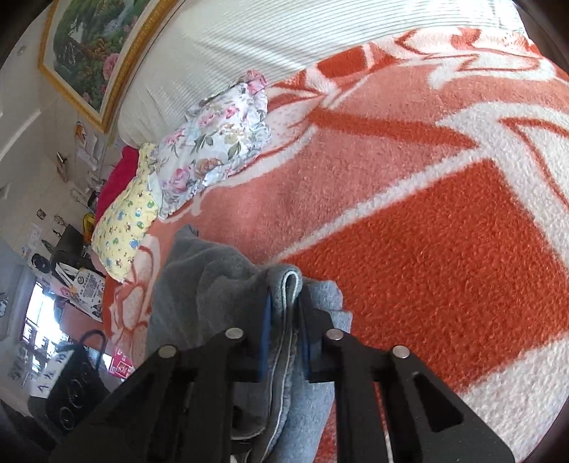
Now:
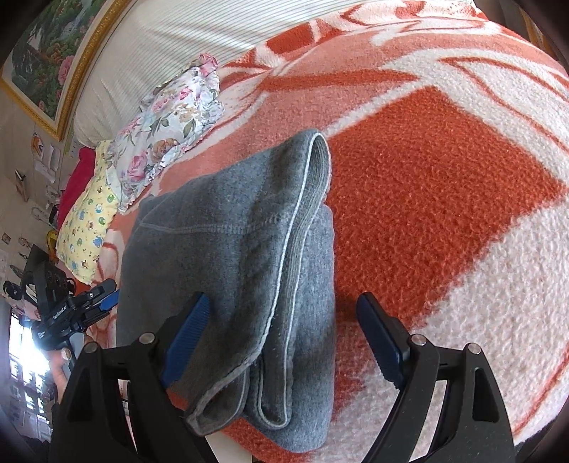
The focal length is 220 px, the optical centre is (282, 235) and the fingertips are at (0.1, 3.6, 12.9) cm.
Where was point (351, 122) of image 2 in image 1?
[399, 195]
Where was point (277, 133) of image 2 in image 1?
[322, 187]
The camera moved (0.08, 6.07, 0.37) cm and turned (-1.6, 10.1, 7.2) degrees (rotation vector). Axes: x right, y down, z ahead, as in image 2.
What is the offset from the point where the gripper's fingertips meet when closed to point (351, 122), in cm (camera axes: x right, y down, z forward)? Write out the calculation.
In image 1: (399, 195)
Lens distortion: too large to triangulate
Depth by eye ≈ 19.0 cm
Right of the camera ≈ 6.8 cm
Down from the camera ≈ -11.2 cm
Offset = (right, down, depth) - fingertips = (6.8, -11.2, 19.0) - (0.1, 3.6, 12.9) = (6.7, -14.8, 6.1) cm
Would the fingertips close on that exact spot? no
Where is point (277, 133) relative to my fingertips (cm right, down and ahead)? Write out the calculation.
In image 1: (322, 187)
Lens distortion: too large to triangulate
Depth by eye ≈ 25.3 cm
Right of the camera ≈ -0.6 cm
Down from the camera ≈ -12.7 cm
Offset = (right, down, depth) - fingertips = (-0.6, -12.7, 25.3) - (0.1, 3.6, 12.9) = (-0.7, -16.3, 12.4) cm
Would the fingertips close on that exact spot? no
